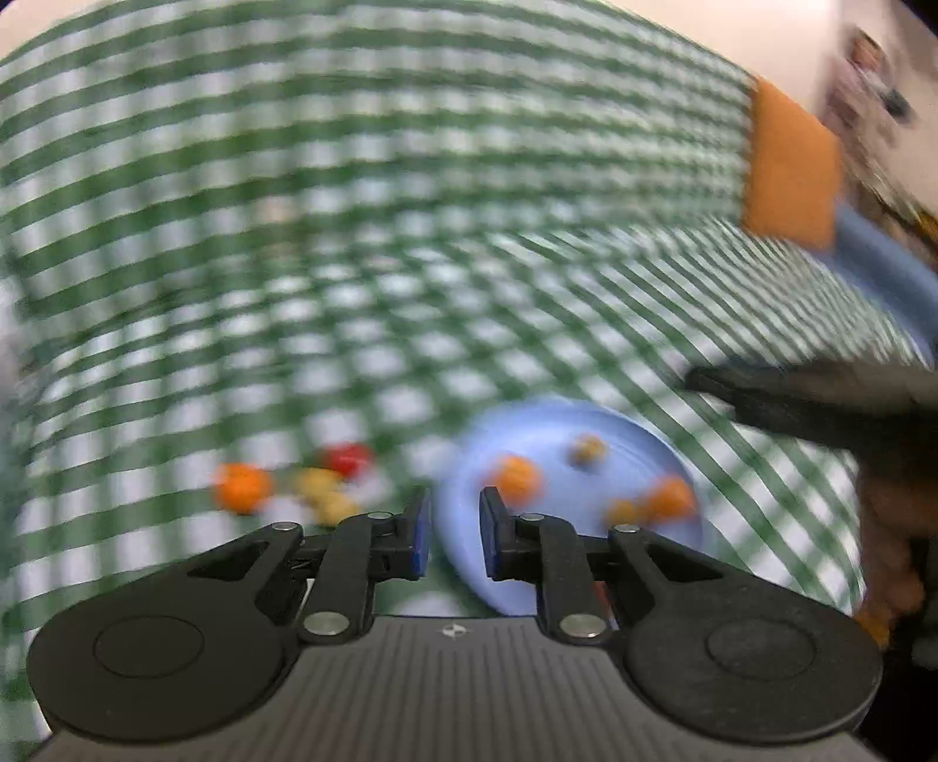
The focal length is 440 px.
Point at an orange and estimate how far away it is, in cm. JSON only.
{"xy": [516, 478], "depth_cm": 28.8}
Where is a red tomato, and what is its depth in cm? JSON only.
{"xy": [347, 459], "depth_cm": 31.3}
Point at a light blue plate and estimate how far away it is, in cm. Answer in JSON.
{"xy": [546, 428], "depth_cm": 35.6}
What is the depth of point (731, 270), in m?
0.680
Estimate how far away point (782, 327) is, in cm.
56.2
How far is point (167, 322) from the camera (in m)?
0.428
